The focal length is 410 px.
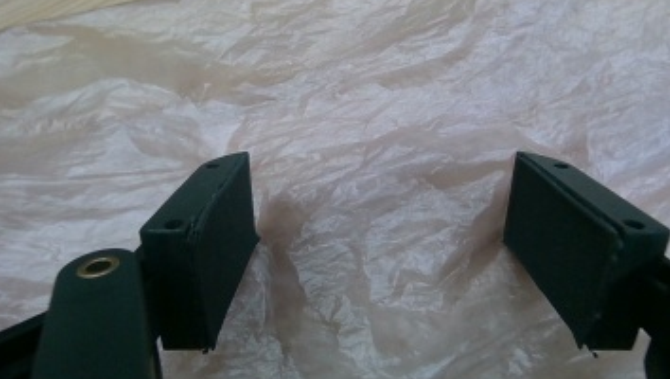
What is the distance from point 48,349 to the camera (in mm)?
53

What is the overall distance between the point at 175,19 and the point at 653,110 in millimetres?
164

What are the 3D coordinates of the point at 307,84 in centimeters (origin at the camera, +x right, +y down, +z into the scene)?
(-0.9, -3.5, 13.6)

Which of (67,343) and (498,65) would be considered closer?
(67,343)

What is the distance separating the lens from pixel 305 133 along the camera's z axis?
0.13 m

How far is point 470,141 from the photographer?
0.13 metres

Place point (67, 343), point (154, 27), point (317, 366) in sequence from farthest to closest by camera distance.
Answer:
point (154, 27), point (317, 366), point (67, 343)

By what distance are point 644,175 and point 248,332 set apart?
11.4 cm

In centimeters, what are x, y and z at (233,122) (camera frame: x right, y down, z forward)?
(-3.3, -2.2, 13.3)

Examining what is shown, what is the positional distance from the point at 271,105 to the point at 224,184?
0.06 m

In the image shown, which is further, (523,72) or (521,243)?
(523,72)

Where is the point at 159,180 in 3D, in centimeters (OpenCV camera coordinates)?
(-4.9, -0.2, 11.6)

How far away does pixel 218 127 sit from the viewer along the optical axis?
0.435ft

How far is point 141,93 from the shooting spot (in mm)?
137

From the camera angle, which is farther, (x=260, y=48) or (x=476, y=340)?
(x=260, y=48)

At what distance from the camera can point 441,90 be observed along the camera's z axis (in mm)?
133

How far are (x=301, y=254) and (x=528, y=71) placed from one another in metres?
0.10

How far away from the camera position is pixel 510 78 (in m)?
0.13

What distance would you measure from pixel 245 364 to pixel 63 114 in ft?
0.33

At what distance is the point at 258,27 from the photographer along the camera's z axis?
14.4cm

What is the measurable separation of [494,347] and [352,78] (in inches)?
3.53

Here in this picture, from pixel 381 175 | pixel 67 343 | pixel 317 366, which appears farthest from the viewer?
pixel 381 175

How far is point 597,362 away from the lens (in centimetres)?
8.9
